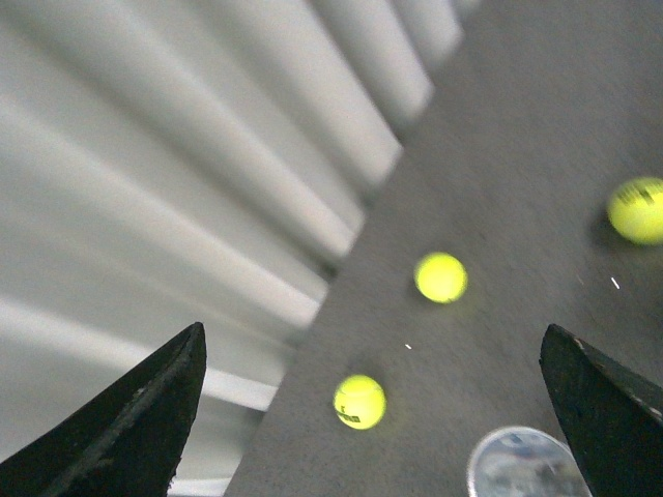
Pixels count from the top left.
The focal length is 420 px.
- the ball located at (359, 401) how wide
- around 7 centimeters
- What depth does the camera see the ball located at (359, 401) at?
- around 53 centimeters
